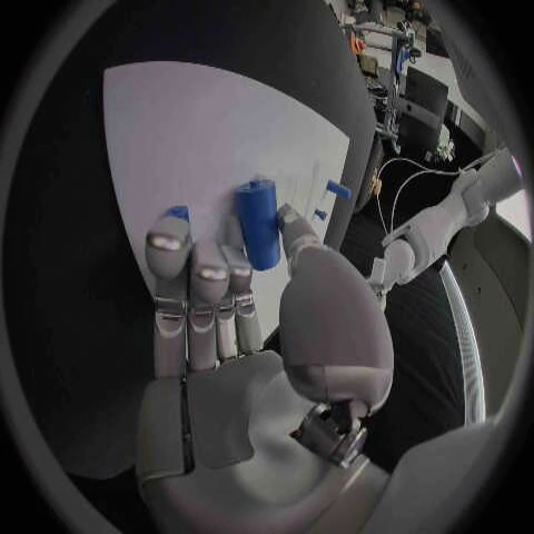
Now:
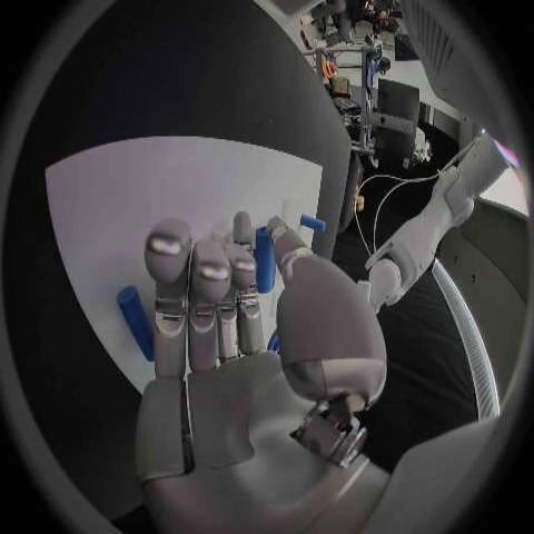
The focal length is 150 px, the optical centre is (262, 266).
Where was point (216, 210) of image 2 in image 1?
[258, 152]
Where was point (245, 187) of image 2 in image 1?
[284, 137]
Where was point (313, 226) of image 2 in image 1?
[338, 191]
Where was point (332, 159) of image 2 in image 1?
[359, 133]
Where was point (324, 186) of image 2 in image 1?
[348, 158]
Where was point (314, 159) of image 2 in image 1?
[343, 128]
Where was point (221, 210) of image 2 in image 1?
[262, 153]
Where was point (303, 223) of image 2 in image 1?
[329, 187]
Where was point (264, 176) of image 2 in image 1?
[300, 131]
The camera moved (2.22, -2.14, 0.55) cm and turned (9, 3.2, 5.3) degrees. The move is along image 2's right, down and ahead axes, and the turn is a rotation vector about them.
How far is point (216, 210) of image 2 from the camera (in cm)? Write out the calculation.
Same point in image 1: (258, 152)
Lens distortion: too large to triangulate
Estimated depth ~ 12.1 cm
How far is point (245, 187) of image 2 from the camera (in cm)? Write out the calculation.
Same point in image 1: (284, 137)
Lens distortion: too large to triangulate
Estimated depth ~ 13.8 cm
